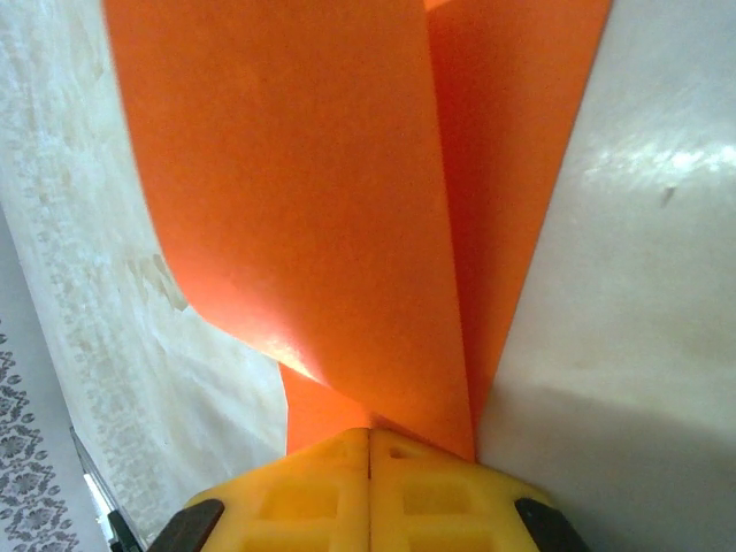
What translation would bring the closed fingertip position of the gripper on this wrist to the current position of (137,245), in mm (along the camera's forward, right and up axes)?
(84, -91, 49)

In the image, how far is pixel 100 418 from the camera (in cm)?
38.5

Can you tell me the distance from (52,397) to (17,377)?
0.051m

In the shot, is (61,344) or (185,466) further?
(61,344)

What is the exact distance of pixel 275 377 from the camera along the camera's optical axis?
120 millimetres

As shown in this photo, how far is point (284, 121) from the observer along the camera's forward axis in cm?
6.1

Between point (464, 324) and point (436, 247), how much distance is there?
0.013m

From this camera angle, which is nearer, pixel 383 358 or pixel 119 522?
pixel 383 358

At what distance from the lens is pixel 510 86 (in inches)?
2.03

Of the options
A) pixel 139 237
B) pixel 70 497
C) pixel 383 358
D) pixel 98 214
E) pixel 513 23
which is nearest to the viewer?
pixel 513 23

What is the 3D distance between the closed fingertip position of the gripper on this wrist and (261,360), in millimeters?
44

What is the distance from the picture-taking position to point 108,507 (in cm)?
53.7

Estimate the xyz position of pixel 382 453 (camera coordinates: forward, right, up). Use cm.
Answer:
(7.8, 0.2, -3.0)

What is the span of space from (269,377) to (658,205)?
0.101m

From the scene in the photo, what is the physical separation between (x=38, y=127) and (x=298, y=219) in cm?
26.9

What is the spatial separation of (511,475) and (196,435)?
157mm

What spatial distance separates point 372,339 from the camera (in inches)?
2.86

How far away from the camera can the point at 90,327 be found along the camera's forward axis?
0.307 meters

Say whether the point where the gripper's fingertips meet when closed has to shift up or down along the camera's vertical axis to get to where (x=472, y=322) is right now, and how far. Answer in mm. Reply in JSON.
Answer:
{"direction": "up", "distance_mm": 29}

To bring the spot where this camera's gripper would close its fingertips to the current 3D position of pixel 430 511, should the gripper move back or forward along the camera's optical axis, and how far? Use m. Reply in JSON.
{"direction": "back", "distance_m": 0.024}

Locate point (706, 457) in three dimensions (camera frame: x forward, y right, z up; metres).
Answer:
(0.049, 0.037, -0.019)

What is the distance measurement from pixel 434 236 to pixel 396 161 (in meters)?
0.011

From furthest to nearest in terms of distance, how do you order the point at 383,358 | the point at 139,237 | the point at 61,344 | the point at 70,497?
the point at 70,497 → the point at 61,344 → the point at 139,237 → the point at 383,358

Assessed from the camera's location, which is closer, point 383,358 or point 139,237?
point 383,358

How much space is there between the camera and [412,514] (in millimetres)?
61

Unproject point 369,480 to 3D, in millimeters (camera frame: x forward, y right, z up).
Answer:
(72, 0, -32)

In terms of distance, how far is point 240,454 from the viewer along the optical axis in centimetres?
15.6
